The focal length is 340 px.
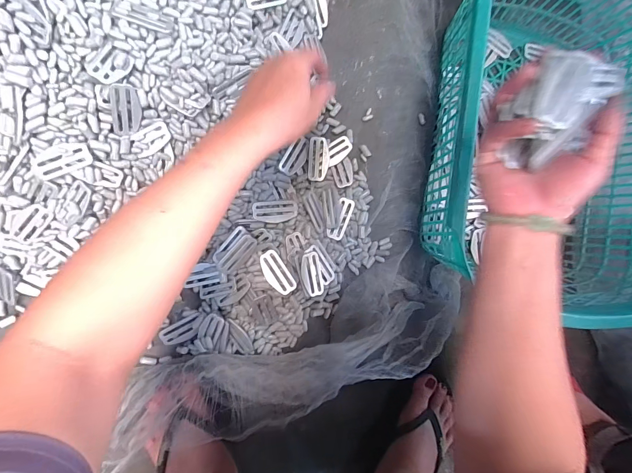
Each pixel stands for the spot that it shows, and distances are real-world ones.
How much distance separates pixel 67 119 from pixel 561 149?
0.468 meters

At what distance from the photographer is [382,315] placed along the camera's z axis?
46.6 centimetres

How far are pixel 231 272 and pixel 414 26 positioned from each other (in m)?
0.433

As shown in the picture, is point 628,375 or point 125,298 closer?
point 125,298

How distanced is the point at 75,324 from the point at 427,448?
472 millimetres

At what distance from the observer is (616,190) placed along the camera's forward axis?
0.486m

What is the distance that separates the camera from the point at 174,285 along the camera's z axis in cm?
24.4

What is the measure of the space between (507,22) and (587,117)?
1.150 feet

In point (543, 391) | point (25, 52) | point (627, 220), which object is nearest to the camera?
point (543, 391)

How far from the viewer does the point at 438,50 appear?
0.488 metres

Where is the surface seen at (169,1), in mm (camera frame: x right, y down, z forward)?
(-162, -260, 371)

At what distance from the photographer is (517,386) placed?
0.252 metres

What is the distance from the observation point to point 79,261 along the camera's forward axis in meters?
0.211

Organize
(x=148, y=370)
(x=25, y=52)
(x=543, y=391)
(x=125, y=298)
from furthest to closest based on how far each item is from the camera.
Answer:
1. (x=148, y=370)
2. (x=25, y=52)
3. (x=543, y=391)
4. (x=125, y=298)

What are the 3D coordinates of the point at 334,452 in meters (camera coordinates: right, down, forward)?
(0.028, 0.329, 0.510)

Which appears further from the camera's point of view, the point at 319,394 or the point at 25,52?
the point at 319,394

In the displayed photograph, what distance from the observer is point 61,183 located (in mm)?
375

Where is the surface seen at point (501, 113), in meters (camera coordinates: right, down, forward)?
(0.143, -0.094, 0.257)

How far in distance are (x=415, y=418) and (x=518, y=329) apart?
30.2 centimetres

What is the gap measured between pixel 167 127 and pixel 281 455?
488 mm

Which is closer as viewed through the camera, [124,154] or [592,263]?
[124,154]

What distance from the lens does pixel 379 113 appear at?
48.9 centimetres

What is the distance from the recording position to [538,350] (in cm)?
25.3
